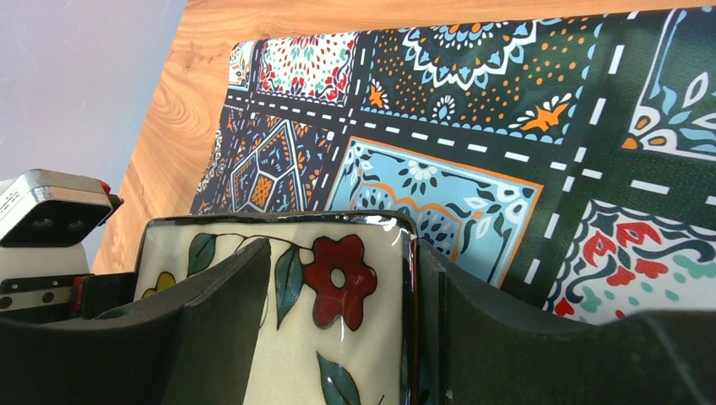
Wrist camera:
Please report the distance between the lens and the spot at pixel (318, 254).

15.0 centimetres, roughly.

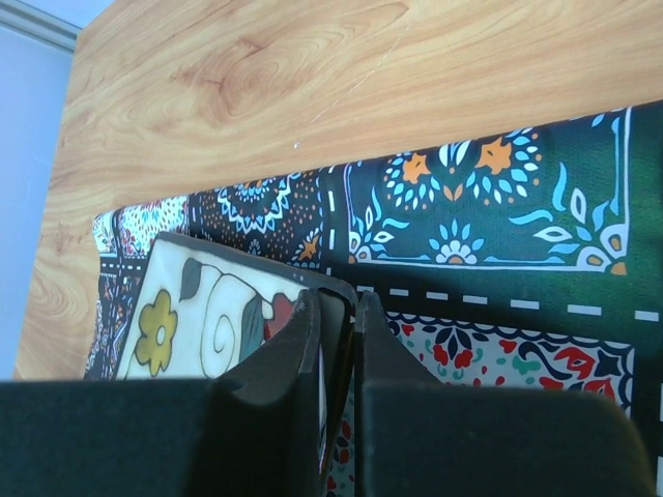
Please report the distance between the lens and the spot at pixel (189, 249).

25.4 centimetres, roughly.

